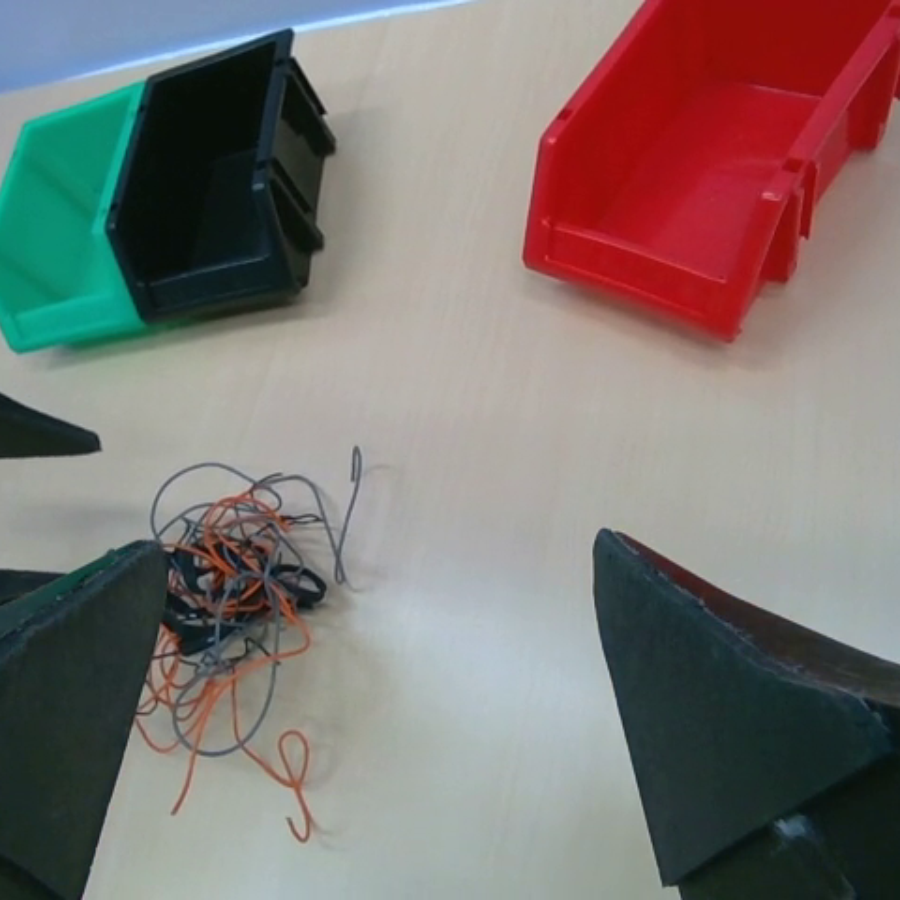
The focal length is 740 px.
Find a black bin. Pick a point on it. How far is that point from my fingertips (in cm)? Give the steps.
Where the fingertips would meet: pixel (376, 551), depth: about 14.9 cm
Black bin: pixel (214, 233), depth: about 54.9 cm
Forward = object depth - fingertip depth = 54.9 - 14.9 = 40.0 cm
Right of the fingertips: about -13.4 cm
Down from the fingertips: about -18.4 cm
Distance = sqrt(forward^2 + right^2 + down^2) = sqrt(40.0^2 + (-13.4)^2 + (-18.4)^2) = 46.0 cm
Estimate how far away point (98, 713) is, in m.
0.116
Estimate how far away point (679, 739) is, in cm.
10.4
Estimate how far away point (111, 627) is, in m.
0.121
